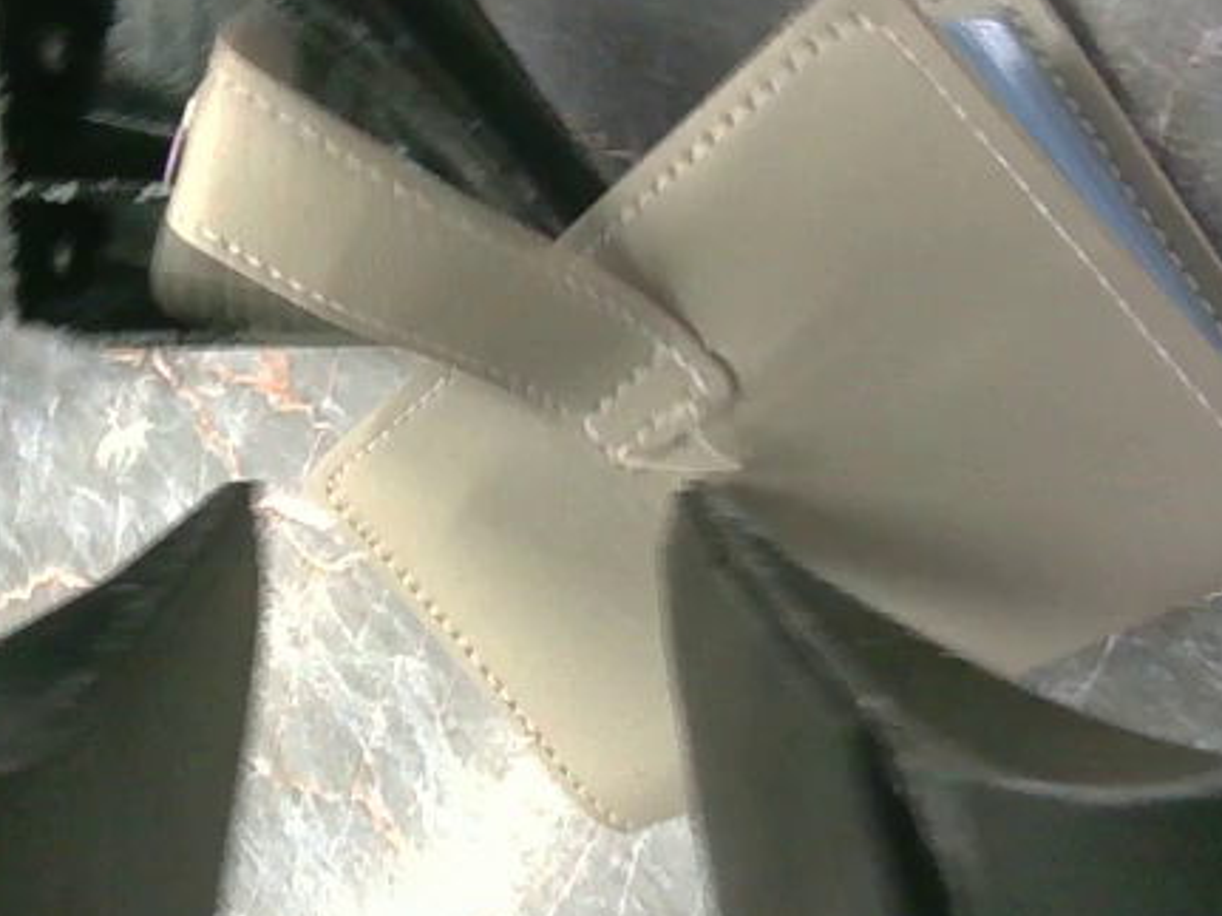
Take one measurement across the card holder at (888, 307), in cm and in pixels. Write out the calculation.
Physical span ≈ 11.2 cm
Edges: (317, 487), (1140, 146)
Span in pixels = √((1140 - 317)² + (487 - 146)²) = 891 px
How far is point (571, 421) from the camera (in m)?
0.142
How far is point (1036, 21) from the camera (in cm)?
14.7
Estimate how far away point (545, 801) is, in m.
0.204
